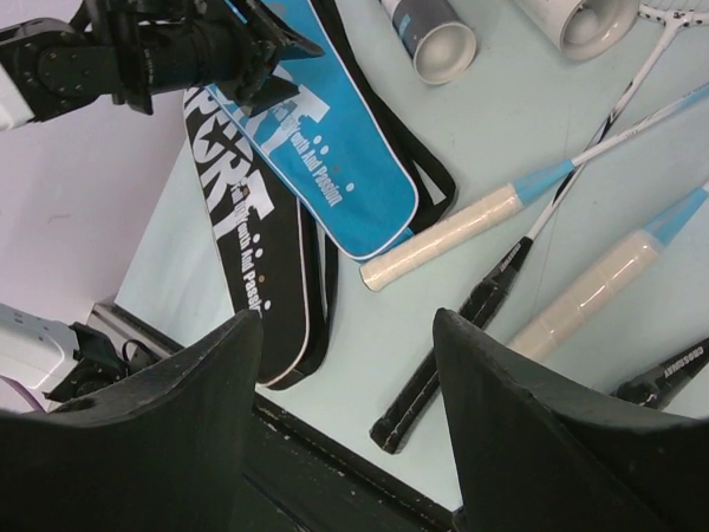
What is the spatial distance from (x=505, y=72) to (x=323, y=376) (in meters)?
0.352

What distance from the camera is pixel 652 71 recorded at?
0.367 m

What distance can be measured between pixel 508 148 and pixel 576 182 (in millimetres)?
75

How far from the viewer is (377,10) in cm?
60.5

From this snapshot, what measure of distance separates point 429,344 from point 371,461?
0.116m

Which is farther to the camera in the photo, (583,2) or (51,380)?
(51,380)

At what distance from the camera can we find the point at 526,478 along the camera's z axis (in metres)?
0.071

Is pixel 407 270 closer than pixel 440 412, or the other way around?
pixel 440 412

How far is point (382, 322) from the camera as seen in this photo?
44.7cm

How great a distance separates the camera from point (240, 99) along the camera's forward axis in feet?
1.581

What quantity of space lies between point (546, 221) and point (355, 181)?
0.205 metres

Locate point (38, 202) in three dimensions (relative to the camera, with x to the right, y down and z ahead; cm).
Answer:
(-50.9, -10.2, 73.2)

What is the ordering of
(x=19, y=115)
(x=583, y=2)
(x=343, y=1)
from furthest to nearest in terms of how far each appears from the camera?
1. (x=343, y=1)
2. (x=583, y=2)
3. (x=19, y=115)

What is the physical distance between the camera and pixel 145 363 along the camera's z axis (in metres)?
0.648

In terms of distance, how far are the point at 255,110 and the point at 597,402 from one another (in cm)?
49.4

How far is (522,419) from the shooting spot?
72 mm

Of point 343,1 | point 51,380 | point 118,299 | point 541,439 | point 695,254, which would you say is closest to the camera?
point 541,439

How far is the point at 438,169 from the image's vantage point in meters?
0.456

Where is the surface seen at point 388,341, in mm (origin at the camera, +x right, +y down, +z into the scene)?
(32, 70, 435)

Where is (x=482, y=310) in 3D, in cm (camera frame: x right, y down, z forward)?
(10.2, 3.5, 37.0)

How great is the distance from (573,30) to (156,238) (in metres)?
0.656

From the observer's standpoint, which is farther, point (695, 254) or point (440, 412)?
point (440, 412)

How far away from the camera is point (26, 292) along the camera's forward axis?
74.6cm
